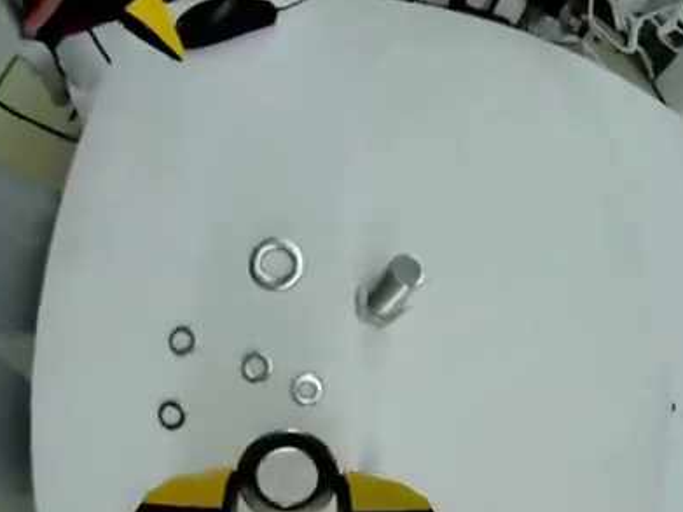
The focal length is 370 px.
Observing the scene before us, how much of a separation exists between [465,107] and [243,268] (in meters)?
0.250

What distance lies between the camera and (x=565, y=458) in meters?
0.216

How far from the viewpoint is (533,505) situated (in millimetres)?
201

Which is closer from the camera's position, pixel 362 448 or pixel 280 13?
pixel 362 448

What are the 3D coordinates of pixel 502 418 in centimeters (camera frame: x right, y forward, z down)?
(11.6, 22.2, 10.5)

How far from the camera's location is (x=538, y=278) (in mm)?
263

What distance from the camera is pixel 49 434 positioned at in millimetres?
174

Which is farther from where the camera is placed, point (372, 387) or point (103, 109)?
point (103, 109)

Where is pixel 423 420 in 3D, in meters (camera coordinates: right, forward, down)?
(0.055, 0.215, 0.101)

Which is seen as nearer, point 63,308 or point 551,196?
point 63,308

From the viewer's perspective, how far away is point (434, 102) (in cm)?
31.3

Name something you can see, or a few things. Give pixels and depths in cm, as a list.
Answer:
- loose large washer (278,259): 24.0 cm
- held washer (248,481): 10.9 cm

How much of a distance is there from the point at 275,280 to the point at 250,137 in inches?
4.70

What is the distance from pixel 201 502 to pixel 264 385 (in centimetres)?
14.3

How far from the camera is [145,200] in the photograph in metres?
0.245

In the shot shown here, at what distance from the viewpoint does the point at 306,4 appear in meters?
0.354

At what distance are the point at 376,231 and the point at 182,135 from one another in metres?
0.170

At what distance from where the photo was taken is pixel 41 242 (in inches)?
8.91
